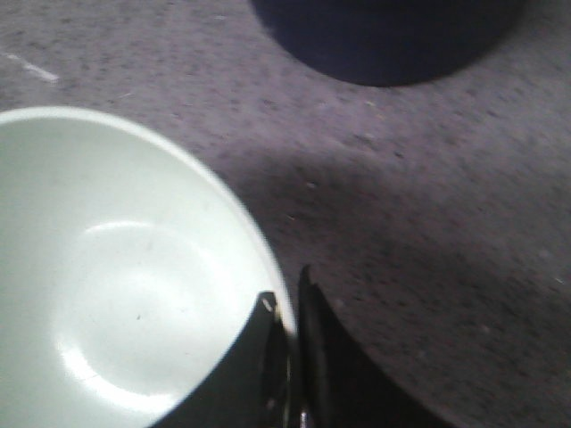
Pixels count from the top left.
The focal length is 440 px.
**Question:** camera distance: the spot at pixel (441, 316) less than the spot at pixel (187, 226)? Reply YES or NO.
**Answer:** NO

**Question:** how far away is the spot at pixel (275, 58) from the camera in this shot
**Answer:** 24.7 cm

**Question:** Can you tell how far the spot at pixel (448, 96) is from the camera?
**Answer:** 22.3 cm

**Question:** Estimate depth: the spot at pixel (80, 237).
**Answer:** 14.6 cm

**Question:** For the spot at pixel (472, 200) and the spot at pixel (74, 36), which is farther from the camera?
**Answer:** the spot at pixel (74, 36)

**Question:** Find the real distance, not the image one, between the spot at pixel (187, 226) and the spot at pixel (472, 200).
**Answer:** 14.0 cm

